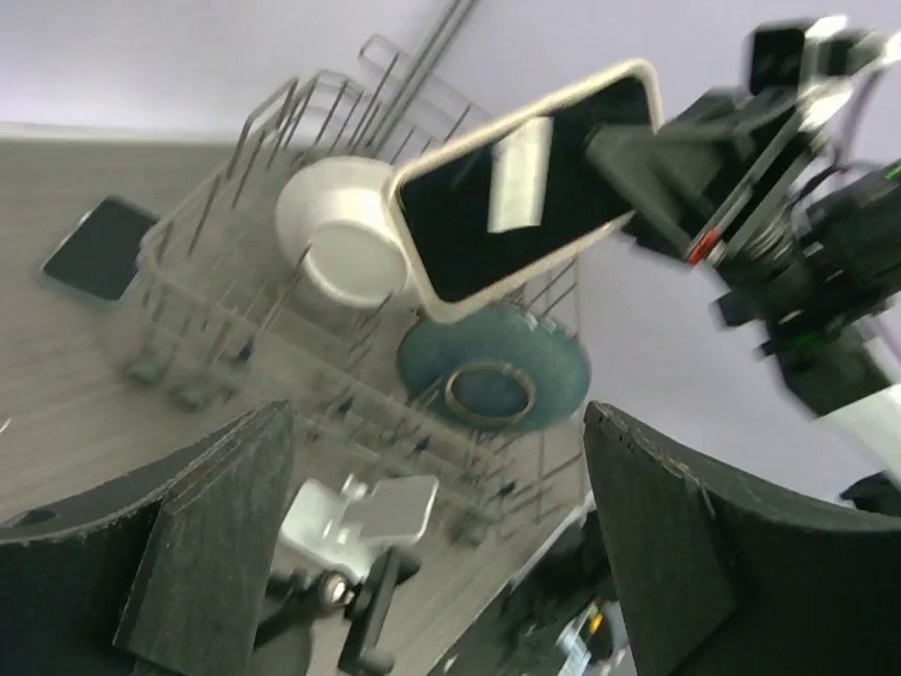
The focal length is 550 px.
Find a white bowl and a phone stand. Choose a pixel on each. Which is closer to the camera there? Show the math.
White bowl: at (338, 233), depth ≈ 57.1 cm
Phone stand: at (358, 514), depth ≈ 50.9 cm
Compare the depths: 50.9 < 57.1
Closer: phone stand
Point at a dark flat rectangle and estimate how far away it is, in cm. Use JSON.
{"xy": [99, 251], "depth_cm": 56.5}
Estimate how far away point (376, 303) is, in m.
0.635
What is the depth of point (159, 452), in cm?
49.4
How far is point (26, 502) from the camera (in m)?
0.416
